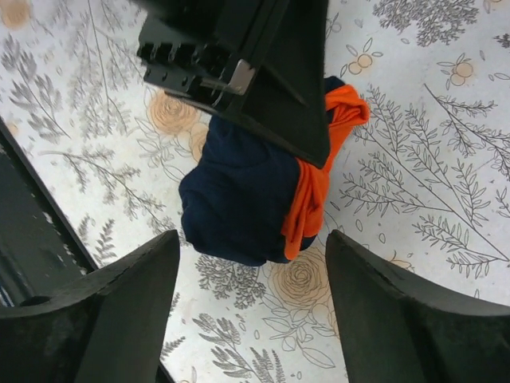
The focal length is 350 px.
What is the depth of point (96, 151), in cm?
25.5
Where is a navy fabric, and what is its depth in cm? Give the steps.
Location: (236, 191)
Opposite edges: (180, 184), (292, 199)
Apparent size = sqrt((292 - 180)^2 + (199 - 184)^2) = 113 px
Real size: about 5.6 cm
Depth = focal length * real size / apparent size = 350 * 5.6 / 113 = 17.3 cm
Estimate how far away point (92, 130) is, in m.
0.258
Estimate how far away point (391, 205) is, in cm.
21.2
